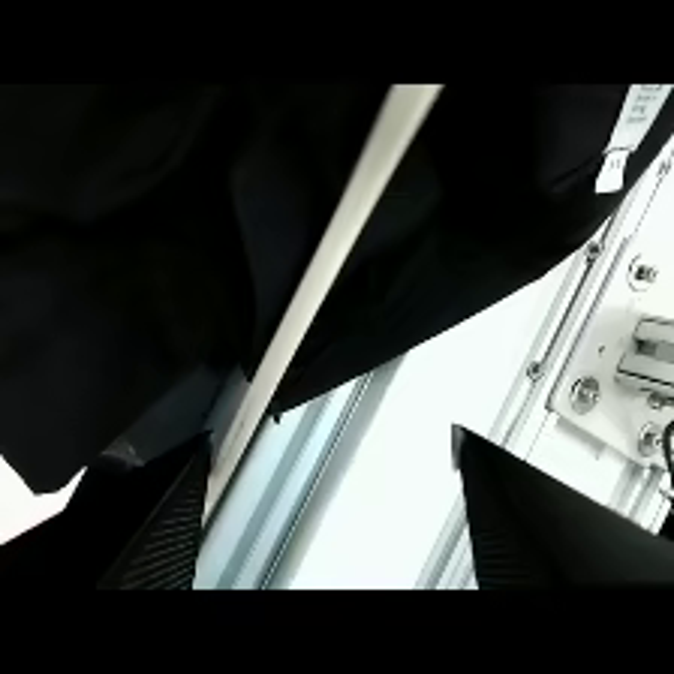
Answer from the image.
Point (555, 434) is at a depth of 36.8 cm.
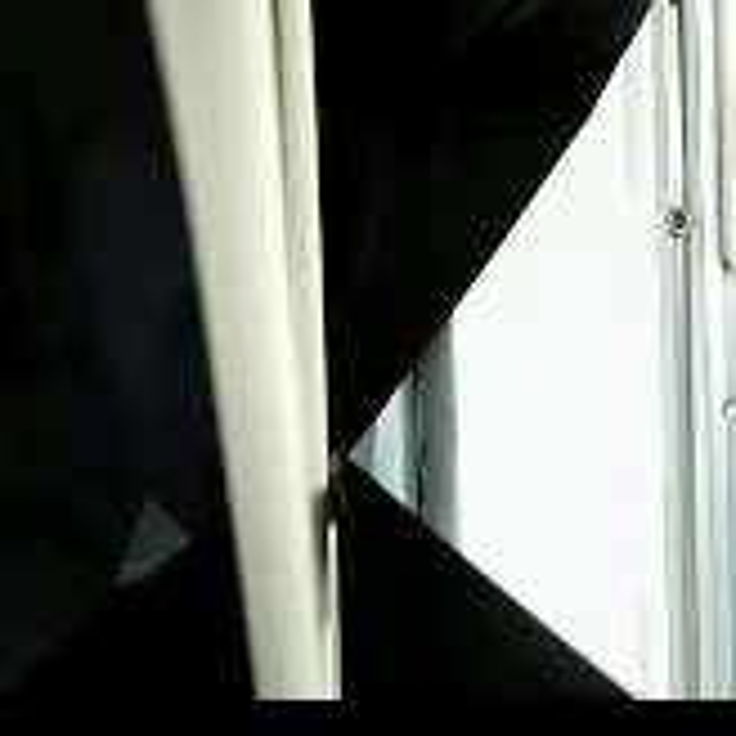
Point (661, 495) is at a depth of 32.5 cm.
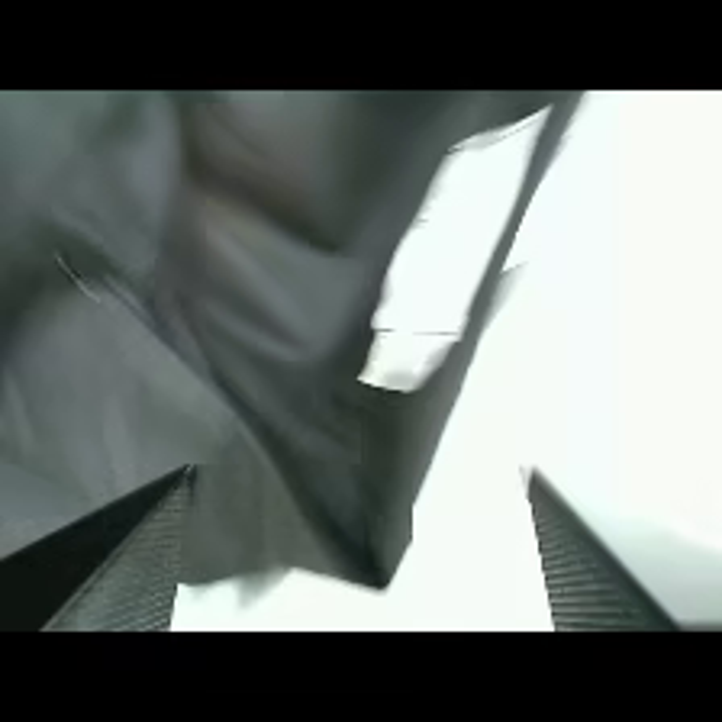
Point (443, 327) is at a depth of 29.0 cm.
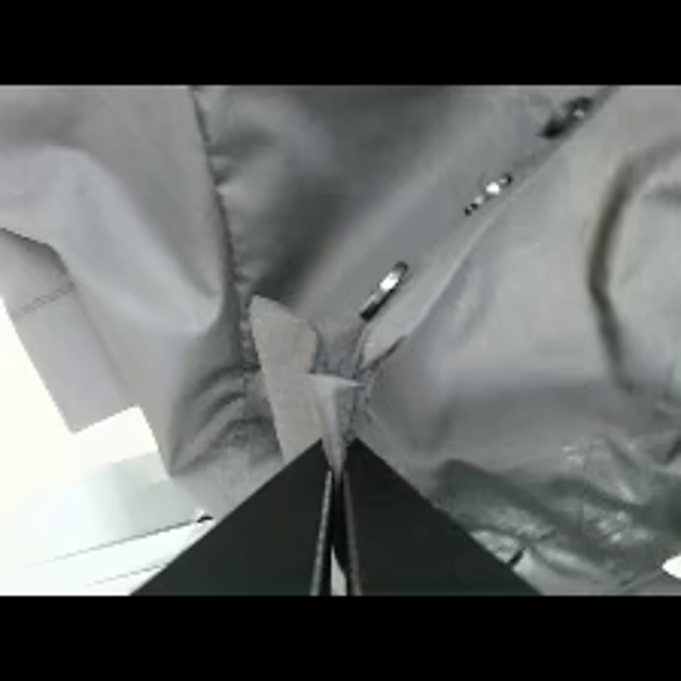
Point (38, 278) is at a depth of 26.9 cm.
